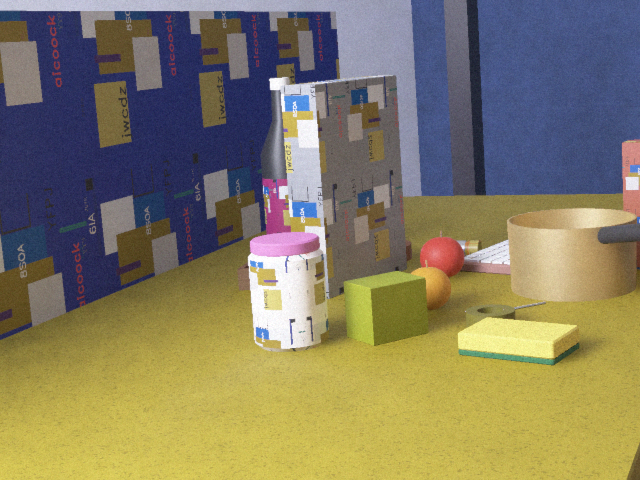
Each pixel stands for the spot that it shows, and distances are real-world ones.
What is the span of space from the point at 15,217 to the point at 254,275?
0.38m

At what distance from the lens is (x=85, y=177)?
1.62 meters

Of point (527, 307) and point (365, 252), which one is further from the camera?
point (365, 252)

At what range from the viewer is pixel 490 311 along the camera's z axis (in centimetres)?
135.9

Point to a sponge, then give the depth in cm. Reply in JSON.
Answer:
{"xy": [519, 340], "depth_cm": 118.4}

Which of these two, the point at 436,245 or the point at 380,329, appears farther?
the point at 436,245

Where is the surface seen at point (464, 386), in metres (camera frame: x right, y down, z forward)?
(0.145, 0.147, 1.119)

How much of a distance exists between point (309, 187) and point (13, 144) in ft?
1.30

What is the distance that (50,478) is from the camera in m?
0.95

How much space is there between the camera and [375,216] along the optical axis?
5.343 feet

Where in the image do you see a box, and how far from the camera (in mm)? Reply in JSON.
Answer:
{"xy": [346, 174], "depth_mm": 1564}

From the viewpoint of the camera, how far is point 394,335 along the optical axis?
4.274ft

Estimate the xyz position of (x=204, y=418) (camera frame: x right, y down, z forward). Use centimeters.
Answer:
(-11.1, 17.2, 107.6)

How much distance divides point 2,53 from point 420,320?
640 mm

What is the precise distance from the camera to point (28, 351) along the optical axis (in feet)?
4.51

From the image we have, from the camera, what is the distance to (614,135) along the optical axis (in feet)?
14.62

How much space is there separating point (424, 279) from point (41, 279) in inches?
21.38

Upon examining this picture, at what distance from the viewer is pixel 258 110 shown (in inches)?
84.22

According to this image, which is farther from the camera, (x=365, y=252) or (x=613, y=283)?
(x=365, y=252)
